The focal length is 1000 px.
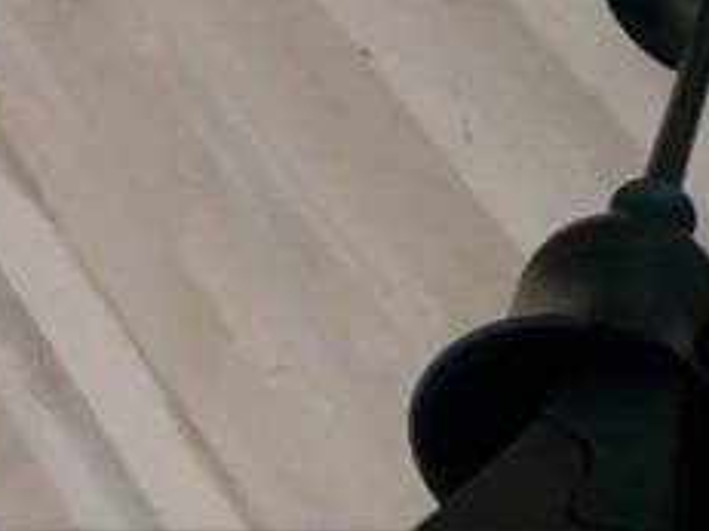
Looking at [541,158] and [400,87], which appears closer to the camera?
[541,158]

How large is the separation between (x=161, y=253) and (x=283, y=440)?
0.376 feet

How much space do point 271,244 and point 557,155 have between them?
0.500 feet

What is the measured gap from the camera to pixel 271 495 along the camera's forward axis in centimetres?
50.7

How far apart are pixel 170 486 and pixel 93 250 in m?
0.127

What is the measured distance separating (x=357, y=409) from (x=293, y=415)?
1.40 inches

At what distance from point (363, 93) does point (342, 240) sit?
6.9cm

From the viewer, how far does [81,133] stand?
56.1 centimetres

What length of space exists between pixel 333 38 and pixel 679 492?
0.427 m

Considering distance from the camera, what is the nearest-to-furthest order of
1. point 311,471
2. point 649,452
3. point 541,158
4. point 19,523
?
point 649,452 → point 541,158 → point 311,471 → point 19,523

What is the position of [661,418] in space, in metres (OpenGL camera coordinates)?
(0.023, -0.012, -0.072)

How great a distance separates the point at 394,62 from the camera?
458 millimetres

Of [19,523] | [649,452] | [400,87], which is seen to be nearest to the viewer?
[649,452]

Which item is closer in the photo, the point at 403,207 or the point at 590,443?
the point at 590,443

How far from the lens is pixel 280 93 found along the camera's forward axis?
49.2 cm

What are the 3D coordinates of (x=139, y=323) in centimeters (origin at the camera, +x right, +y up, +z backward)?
(-10.4, -2.8, -54.6)

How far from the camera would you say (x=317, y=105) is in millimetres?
481

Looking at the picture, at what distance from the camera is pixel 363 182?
470 mm

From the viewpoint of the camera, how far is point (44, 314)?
58.1 centimetres

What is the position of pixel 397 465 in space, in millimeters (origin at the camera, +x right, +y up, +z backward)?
(22, -90, -469)

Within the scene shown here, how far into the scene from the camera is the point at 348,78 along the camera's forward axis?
1.546ft

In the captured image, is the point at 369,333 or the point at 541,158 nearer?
the point at 541,158

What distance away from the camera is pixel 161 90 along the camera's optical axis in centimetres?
53.1
